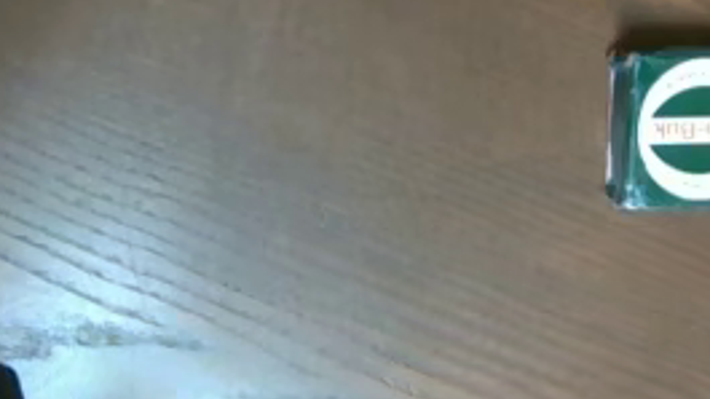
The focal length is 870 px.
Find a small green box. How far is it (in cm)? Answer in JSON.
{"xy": [692, 95], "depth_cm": 34.2}
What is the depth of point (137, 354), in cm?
33.6
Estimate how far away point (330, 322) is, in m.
0.349
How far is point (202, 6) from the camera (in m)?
0.332
